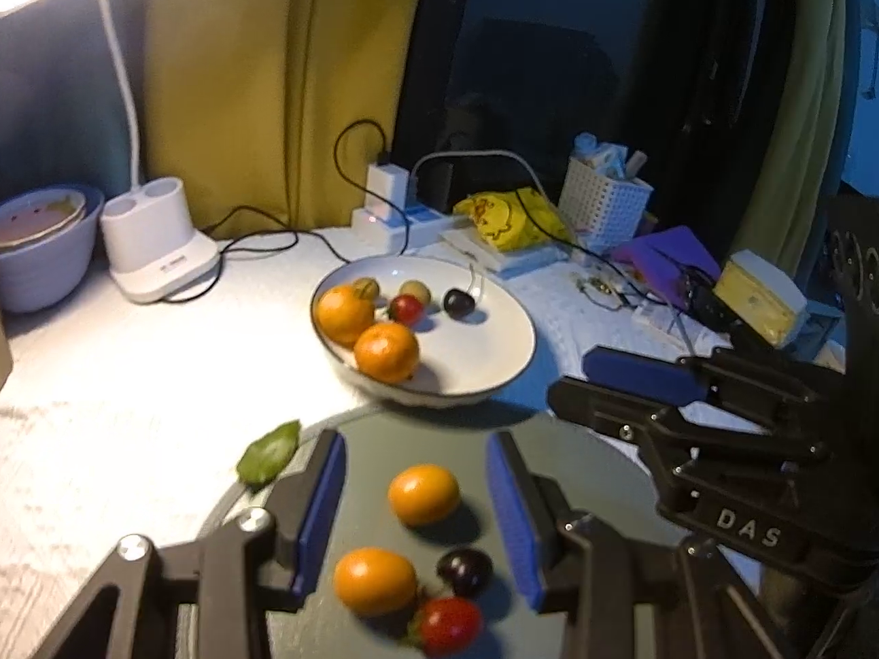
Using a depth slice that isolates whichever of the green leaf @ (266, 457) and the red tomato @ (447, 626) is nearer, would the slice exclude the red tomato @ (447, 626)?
No.
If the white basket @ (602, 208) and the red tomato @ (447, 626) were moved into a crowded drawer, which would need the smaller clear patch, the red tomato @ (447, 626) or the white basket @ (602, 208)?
The red tomato.
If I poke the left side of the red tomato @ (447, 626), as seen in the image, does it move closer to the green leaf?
No.
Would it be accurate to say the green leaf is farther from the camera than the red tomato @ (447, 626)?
Yes.
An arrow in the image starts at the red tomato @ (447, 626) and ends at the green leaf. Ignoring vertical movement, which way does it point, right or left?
Left.
